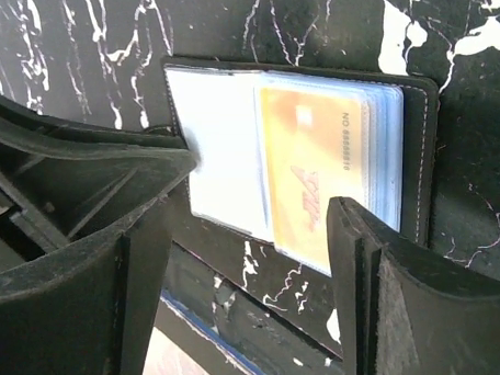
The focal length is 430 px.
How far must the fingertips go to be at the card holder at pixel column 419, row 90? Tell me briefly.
About 2.9in from the card holder at pixel column 419, row 90.
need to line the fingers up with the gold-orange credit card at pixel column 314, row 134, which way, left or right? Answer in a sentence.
That's right.
